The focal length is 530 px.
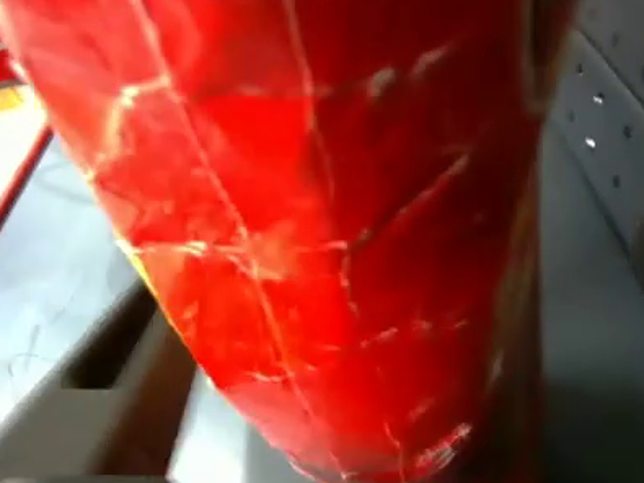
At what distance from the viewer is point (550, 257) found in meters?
0.213

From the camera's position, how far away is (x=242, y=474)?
0.188 meters

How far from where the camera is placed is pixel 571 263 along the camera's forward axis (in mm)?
208

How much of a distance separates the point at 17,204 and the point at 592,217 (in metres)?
0.292

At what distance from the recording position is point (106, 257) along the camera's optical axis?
26.8cm

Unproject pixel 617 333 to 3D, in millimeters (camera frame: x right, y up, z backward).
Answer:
(108, -34, -183)

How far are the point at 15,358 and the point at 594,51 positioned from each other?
264mm

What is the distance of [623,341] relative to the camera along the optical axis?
0.180 metres

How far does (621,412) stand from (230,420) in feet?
0.452

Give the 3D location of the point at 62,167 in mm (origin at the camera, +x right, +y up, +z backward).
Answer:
(-145, 42, -324)

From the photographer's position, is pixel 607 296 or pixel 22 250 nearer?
pixel 607 296

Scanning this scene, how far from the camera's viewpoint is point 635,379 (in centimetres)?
17.0

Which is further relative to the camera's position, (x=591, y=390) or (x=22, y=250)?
(x=22, y=250)

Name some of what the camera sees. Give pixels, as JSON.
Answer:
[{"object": "small can", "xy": [335, 230]}]

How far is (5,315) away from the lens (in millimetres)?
256

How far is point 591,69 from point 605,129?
0.026m

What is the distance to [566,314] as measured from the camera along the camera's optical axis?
0.639 feet
